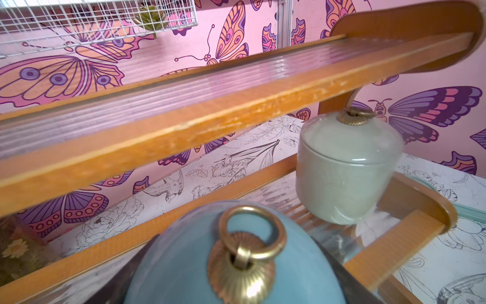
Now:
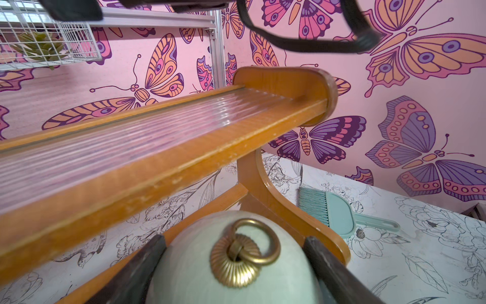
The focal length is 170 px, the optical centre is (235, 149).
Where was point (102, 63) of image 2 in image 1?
[184, 34]
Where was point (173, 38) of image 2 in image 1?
[243, 5]
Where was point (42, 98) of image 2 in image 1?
[144, 65]
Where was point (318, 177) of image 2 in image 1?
hidden
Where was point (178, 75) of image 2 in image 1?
[244, 45]
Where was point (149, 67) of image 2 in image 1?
[220, 37]
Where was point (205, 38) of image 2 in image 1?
[273, 3]
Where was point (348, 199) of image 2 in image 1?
[435, 186]
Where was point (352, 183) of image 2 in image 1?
[444, 170]
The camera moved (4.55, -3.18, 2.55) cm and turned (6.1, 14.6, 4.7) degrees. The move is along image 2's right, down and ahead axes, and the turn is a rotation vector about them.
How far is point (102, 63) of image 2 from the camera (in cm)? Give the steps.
Same point in image 1: (184, 34)
Lens distortion: small, but non-square pixels can throw off triangulation
Estimated depth ≈ 39.0 cm
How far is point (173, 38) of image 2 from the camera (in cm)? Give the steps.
Same point in image 1: (243, 5)
Lens distortion: small, but non-square pixels can throw off triangulation
Estimated depth ≈ 50.7 cm
